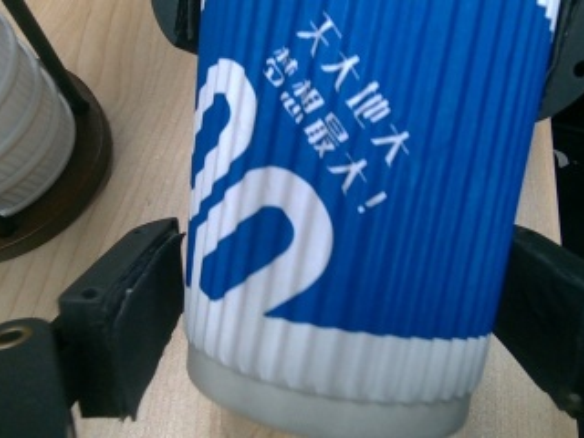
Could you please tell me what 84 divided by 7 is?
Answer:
84 divided by 7 is 12.
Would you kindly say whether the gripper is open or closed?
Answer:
Open, around an object
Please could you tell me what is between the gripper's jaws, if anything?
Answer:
A blue and white ridged paper cup is between the gripper's jaws.
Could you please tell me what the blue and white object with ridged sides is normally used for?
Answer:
It is a cup, normally used for holding drinks.
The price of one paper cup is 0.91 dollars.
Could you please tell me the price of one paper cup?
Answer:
0.91 dollars
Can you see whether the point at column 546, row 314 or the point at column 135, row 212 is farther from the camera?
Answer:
the point at column 135, row 212
